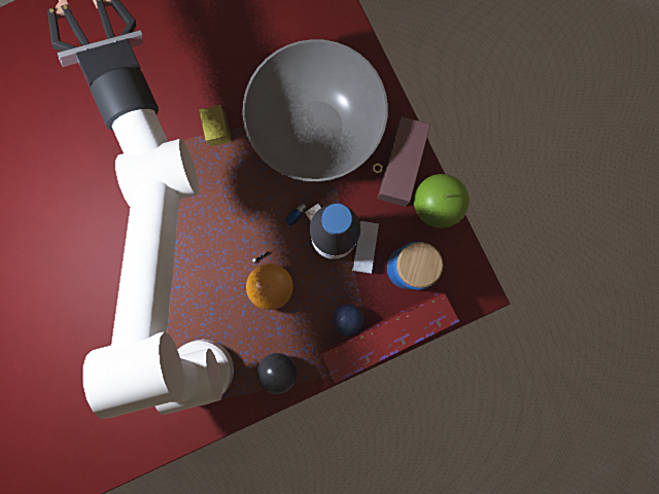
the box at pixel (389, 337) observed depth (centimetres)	70.9
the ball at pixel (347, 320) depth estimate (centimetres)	70.8
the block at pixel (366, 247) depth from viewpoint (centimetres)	74.1
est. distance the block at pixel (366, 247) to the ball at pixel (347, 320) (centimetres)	10.7
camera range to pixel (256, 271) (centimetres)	70.7
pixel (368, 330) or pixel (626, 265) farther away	pixel (626, 265)
